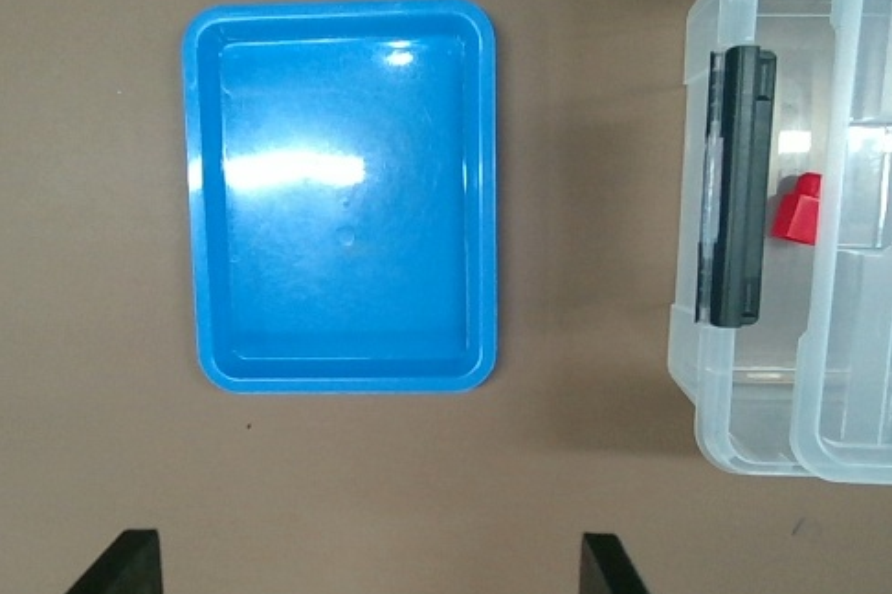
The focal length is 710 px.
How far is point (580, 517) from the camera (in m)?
0.665
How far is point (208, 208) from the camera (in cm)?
62.1
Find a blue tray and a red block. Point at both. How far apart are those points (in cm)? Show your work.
Blue tray: at (342, 200), depth ≈ 63.5 cm
Red block: at (797, 208), depth ≈ 58.1 cm
Offset in the image plane ≈ 38.0 cm
Depth offset = 63.5 - 58.1 = 5.4 cm
Distance = √(offset in the image plane² + depth offset²) = √(38.0² + 5.4²) = 38.4 cm
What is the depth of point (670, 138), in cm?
61.7
